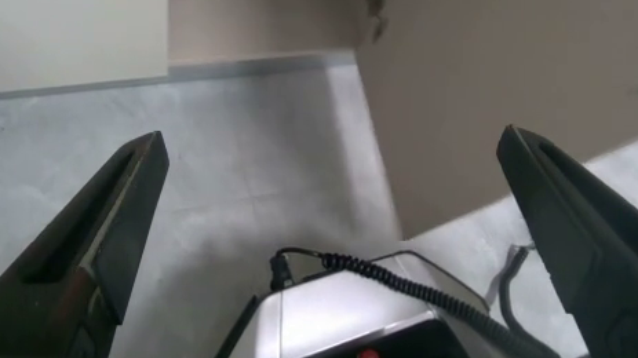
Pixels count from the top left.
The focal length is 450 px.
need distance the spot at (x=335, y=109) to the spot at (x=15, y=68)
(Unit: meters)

0.593

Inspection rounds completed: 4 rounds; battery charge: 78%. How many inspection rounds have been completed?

A total of 4 inspection rounds have been completed.

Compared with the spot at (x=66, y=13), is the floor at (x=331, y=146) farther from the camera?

Yes

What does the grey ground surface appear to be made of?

It appears to be made of smooth tiles, possibly ceramic or stone.

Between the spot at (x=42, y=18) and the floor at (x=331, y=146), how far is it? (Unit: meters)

0.565

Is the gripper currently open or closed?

The gripper is open, with its two jaws set well apart.

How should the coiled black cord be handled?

It should be moved gently, without pulling it taut or snagging it.

